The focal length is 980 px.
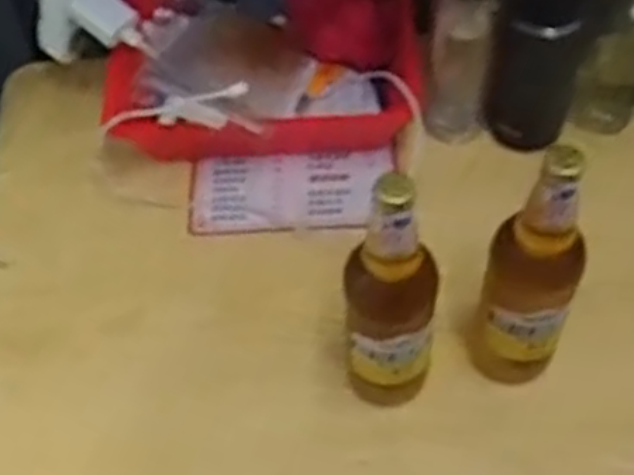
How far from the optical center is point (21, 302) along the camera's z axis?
0.885 m

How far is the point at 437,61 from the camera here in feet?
3.002

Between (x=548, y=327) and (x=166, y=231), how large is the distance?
370 millimetres

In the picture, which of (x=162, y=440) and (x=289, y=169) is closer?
(x=162, y=440)

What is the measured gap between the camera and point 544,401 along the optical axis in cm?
82.3

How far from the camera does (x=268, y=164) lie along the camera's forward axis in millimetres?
941

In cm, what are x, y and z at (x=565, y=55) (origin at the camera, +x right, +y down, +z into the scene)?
(22.3, -16.3, 87.6)

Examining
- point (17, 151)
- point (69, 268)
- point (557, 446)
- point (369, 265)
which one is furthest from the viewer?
point (17, 151)

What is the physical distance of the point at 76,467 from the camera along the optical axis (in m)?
0.804

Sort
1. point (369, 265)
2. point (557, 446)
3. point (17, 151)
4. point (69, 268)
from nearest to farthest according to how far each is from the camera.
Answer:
1. point (369, 265)
2. point (557, 446)
3. point (69, 268)
4. point (17, 151)

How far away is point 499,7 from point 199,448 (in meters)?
0.453

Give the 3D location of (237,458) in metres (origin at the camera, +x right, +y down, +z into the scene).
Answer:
(-0.066, 0.183, 0.807)

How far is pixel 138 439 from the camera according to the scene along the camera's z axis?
0.816 m

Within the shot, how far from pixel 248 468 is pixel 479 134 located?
0.393 m

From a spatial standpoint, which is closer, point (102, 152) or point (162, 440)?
point (162, 440)

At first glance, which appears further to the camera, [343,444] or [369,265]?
[343,444]

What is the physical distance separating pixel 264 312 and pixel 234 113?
0.180 metres

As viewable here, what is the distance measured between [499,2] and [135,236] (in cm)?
38.6

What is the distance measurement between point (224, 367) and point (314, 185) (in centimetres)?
20.1

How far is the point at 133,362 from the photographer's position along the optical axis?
2.776ft

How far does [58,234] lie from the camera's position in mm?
918

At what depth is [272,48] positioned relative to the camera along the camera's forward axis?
988 millimetres

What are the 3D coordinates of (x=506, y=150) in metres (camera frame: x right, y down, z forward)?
(0.186, -0.086, 0.960)
